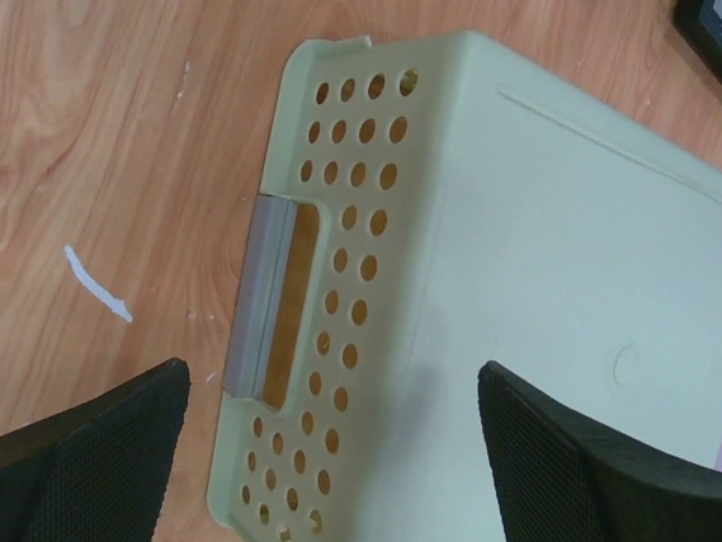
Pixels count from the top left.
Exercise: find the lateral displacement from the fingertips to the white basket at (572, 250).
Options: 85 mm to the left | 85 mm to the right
85 mm to the right
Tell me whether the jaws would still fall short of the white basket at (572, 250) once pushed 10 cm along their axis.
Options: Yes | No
No
